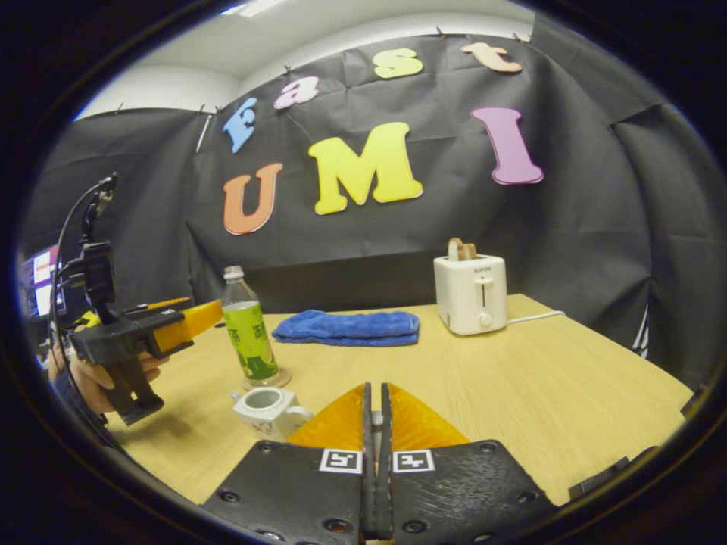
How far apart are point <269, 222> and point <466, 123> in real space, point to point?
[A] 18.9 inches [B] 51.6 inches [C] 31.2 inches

[C] 31.2 inches

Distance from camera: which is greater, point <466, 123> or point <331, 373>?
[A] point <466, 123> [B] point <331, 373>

[A] point <466, 123>

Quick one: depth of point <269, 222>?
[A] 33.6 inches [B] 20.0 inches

[A] 33.6 inches

